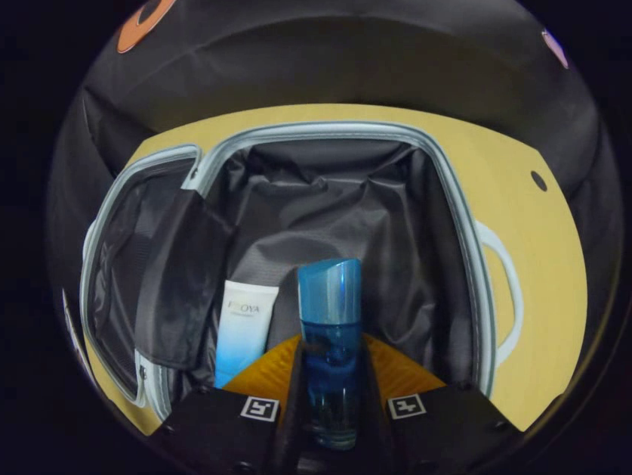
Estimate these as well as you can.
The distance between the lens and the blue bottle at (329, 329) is 118 millimeters.
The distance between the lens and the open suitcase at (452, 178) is 218 millimeters.
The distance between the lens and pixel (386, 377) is 89 millimeters.
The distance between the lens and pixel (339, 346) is 116 millimeters.
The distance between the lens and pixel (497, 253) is 265 millimeters.
